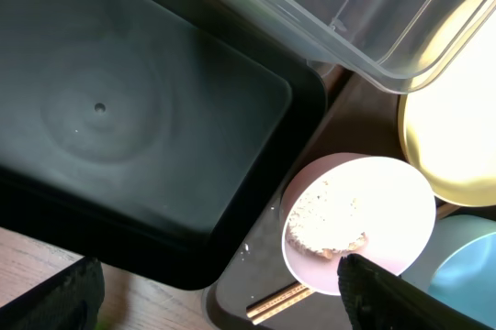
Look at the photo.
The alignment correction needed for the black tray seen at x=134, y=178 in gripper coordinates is 67 millimetres left and 42 millimetres down.
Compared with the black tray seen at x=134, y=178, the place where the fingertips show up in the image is lower.
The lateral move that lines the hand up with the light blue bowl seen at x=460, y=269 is 254 millimetres right.
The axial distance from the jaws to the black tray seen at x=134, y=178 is 139 millimetres.
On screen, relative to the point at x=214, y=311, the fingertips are higher.
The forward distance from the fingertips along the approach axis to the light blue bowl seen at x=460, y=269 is 160 millimetres.
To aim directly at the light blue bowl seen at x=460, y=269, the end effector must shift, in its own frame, down.
